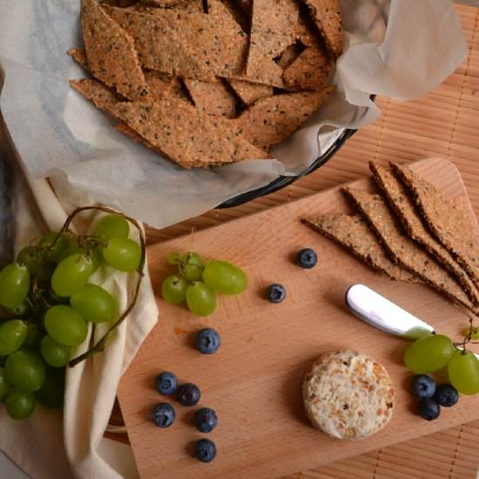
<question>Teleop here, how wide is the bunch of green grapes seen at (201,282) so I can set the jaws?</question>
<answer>4.6 centimeters wide.</answer>
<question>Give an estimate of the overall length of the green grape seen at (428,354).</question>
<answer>Around 2.8 centimeters long.</answer>
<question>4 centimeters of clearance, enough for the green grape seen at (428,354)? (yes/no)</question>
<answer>yes</answer>
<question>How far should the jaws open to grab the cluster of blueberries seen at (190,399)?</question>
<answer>Looks like 3.2 centimeters.</answer>
